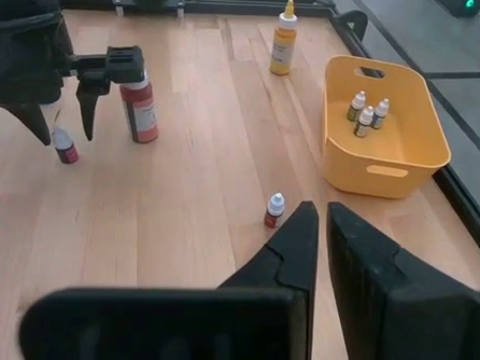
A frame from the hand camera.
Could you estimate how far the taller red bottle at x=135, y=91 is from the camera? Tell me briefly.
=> In camera coordinates, the taller red bottle at x=135, y=91 has a depth of 39.2 centimetres.
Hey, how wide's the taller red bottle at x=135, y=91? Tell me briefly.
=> The real width of the taller red bottle at x=135, y=91 is roughly 3.2 centimetres.
